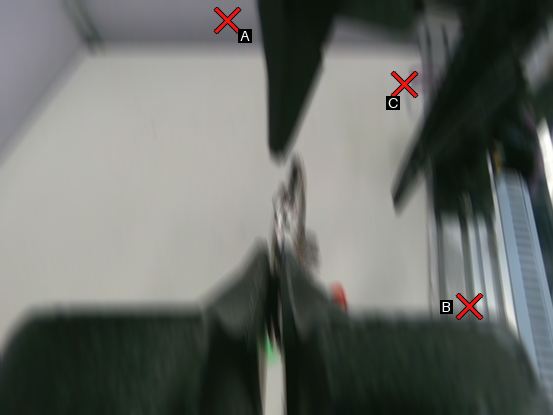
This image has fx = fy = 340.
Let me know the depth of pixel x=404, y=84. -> 22.4 in, roughly.
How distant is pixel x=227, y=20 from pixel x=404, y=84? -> It comes to 14.8 in.
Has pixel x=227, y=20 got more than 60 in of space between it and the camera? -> No
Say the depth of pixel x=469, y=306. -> It's about 14.8 in away.
